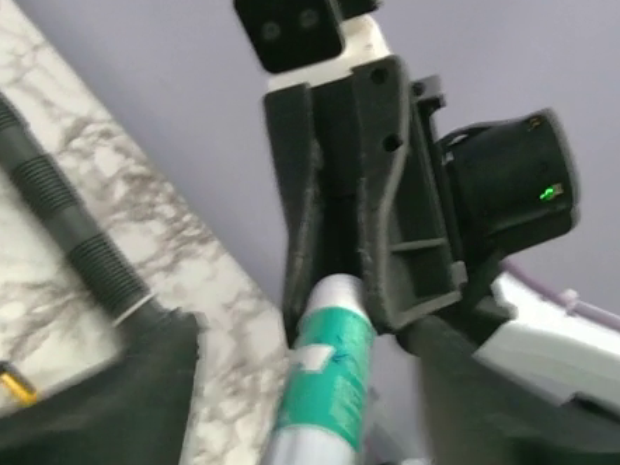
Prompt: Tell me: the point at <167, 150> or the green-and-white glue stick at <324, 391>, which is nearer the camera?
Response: the green-and-white glue stick at <324, 391>

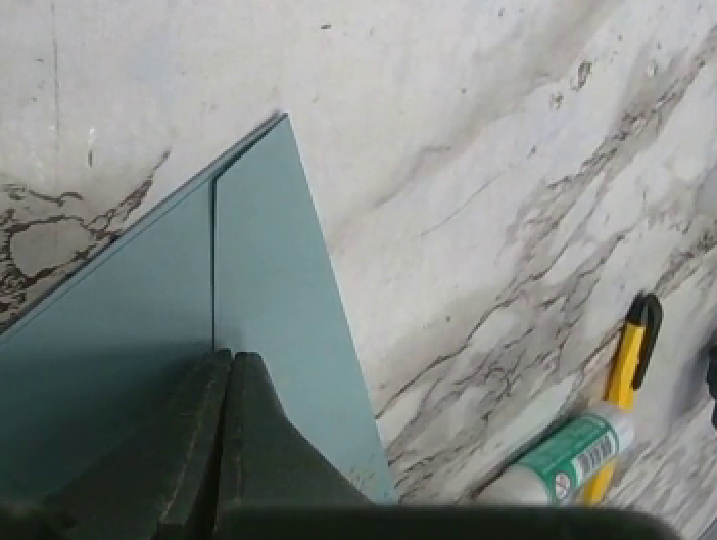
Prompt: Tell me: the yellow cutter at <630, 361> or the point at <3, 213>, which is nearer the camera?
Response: the point at <3, 213>

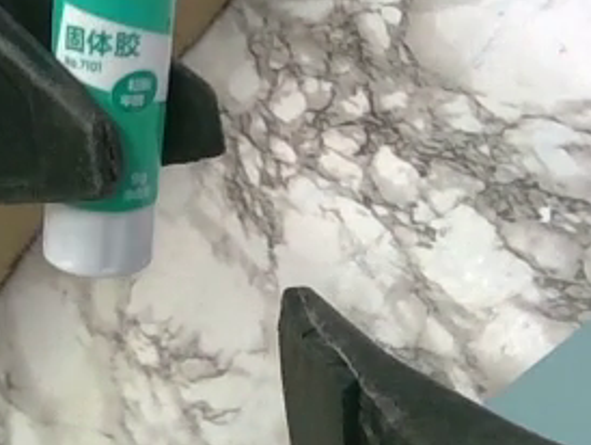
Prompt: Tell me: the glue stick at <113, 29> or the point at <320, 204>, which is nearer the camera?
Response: the glue stick at <113, 29>

